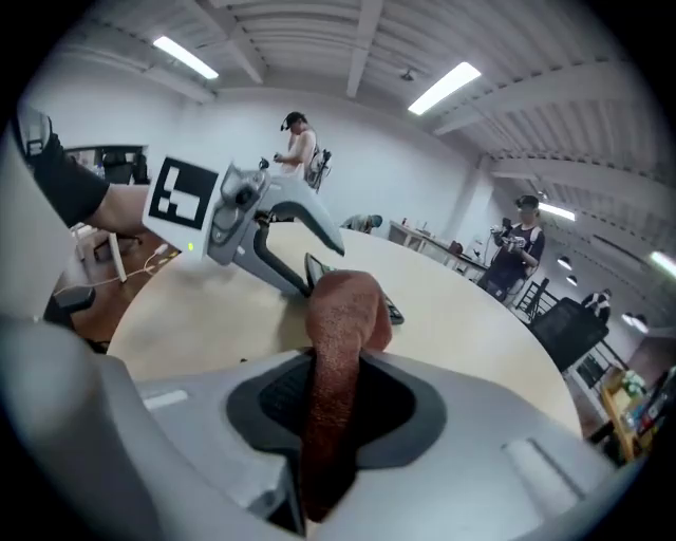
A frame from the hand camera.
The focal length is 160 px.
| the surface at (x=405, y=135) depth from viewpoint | 243 cm |
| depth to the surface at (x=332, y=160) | 267 cm |
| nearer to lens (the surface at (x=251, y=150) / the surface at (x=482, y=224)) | The surface at (x=251, y=150) |
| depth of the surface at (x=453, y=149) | 248 cm |
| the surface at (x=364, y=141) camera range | 251 cm |
